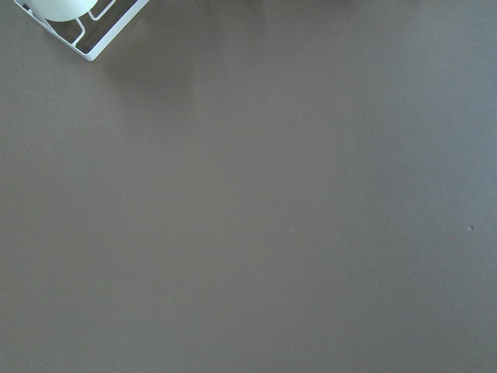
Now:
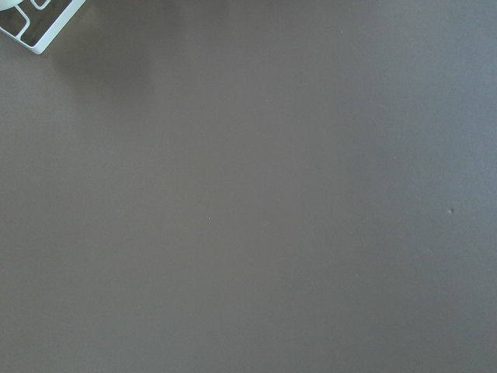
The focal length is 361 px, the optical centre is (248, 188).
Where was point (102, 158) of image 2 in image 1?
[144, 160]
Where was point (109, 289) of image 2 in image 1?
[144, 281]
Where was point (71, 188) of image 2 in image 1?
[113, 185]
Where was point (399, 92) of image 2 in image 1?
[425, 113]
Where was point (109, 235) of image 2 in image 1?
[146, 230]
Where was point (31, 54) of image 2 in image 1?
[84, 60]
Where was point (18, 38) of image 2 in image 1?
[73, 45]
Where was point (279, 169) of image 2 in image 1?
[308, 179]
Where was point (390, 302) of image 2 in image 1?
[408, 312]
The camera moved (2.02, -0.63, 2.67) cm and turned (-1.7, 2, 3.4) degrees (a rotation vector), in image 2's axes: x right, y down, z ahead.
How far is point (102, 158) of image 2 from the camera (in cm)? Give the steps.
Match in image 1: (144, 160)
Lens distortion: small
Without the rotation = (144, 160) rotated by (1.7, -2, -3.4) degrees = (128, 156)
Shift in x = 128 − 102 = 26 px
Pixels from centre = 128 − 248 = -120 px
Depth = (focal length × move right − pixels from centre × move ahead) / shift = (361 × 2.02 − (-120) × 2.67) / 26 = (729.22 − (-320.4)) / 26 = 1049.62 / 26 = 40.4 cm
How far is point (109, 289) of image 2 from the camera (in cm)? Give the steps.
Match in image 1: (144, 281)
Lens distortion: small
Without the rotation = (144, 281) rotated by (1.7, -2, -3.4) degrees = (136, 277)
Shift in x = 136 − 109 = 27 px
Pixels from centre = 136 − 248 = -112 px
Depth = (focal length × move right − pixels from centre × move ahead) / shift = (361 × 2.02 − (-112) × 2.67) / 27 = (729.22 − (-299.04)) / 27 = 1028.26 / 27 = 38.1 cm
